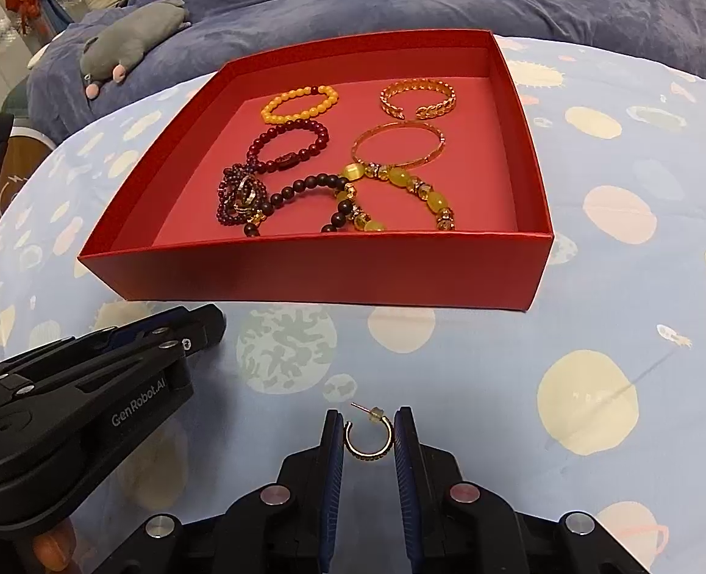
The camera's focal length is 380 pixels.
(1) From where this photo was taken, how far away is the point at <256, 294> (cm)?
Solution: Around 18.1cm.
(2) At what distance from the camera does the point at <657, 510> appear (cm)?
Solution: Around 9.1cm.
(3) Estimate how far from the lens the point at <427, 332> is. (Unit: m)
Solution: Around 0.160m.
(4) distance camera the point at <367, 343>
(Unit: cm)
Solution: Around 16.2cm.
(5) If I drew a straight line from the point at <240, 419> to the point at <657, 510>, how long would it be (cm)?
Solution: Around 18.2cm.
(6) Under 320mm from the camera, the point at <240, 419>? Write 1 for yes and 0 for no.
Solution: 1
